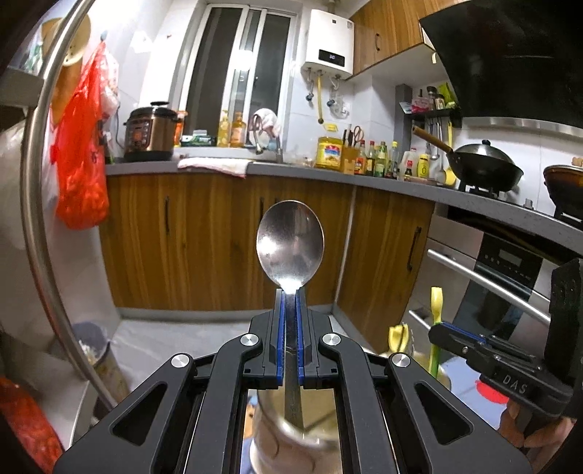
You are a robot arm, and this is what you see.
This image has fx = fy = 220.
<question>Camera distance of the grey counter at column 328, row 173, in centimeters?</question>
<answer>~94.6 cm</answer>
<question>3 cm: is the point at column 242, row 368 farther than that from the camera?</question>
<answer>yes</answer>
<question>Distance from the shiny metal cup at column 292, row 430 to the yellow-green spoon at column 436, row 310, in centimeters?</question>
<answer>~14.7 cm</answer>
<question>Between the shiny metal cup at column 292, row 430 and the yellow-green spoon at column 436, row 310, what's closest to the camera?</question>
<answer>the shiny metal cup</answer>
